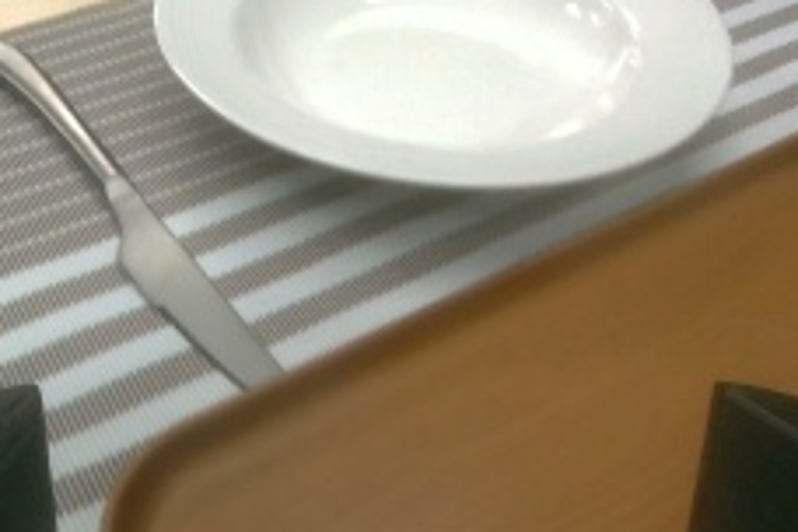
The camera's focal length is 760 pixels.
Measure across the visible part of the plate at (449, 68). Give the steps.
Actual size ≈ 19.0 cm
Edge pixels: (176, 70), (729, 70)
Size in pixels = 729 − 176 = 553 px
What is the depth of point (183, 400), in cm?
21.4
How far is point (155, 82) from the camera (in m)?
0.309
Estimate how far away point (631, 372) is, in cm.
21.7
